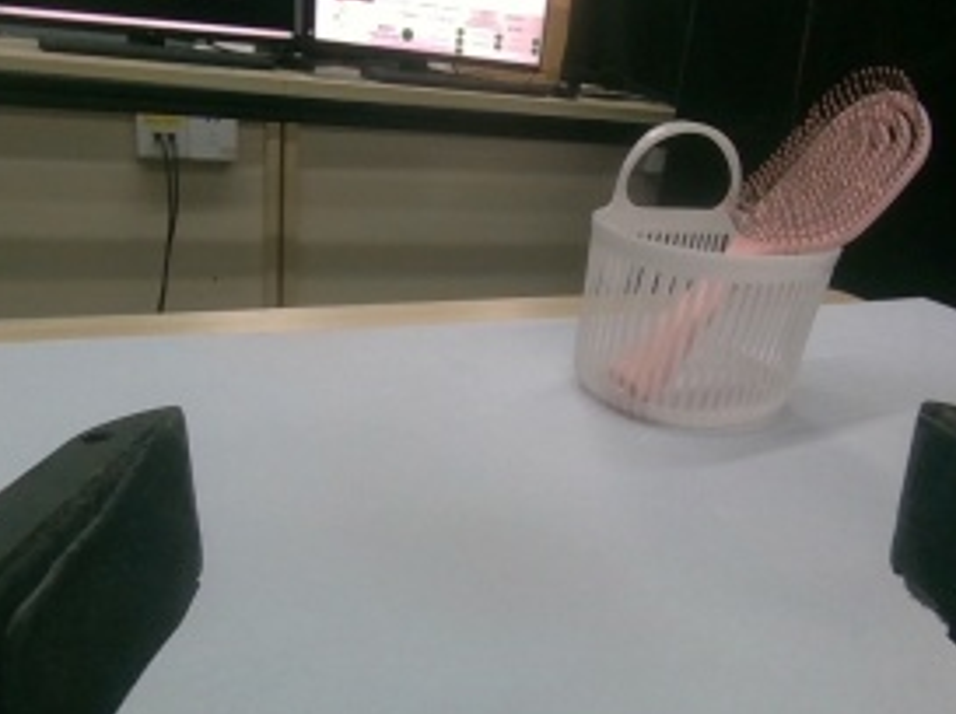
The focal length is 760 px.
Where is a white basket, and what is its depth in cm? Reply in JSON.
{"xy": [698, 313], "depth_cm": 35.8}
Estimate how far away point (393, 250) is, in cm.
165.8
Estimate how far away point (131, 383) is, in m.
0.367
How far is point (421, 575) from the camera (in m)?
0.264
